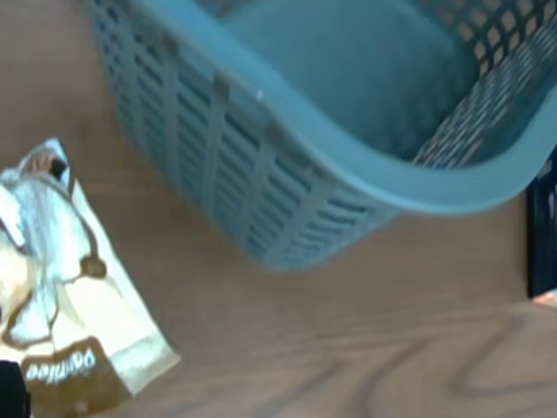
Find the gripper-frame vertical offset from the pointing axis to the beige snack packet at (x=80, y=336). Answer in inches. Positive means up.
-7.6
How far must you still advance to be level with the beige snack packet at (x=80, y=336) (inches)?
9.7
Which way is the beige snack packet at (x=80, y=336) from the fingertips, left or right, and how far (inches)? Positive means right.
-5.9
